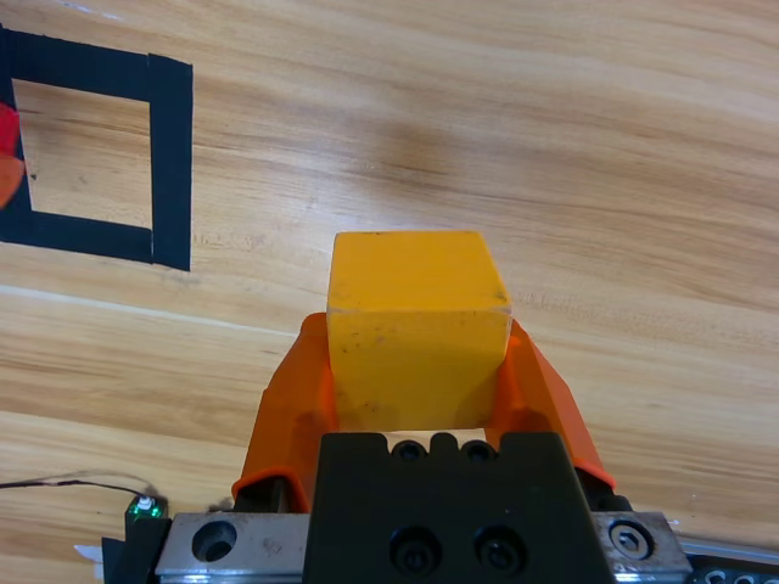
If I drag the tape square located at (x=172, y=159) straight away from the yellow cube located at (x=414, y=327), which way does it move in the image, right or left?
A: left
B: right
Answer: A
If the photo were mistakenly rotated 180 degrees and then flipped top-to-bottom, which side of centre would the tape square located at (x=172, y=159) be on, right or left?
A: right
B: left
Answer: A
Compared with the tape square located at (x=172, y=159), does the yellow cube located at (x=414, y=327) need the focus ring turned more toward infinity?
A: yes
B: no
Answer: B
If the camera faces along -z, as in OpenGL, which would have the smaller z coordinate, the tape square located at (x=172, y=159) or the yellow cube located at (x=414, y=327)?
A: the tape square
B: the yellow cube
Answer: A
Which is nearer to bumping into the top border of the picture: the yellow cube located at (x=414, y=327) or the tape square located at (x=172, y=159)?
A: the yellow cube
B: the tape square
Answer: B
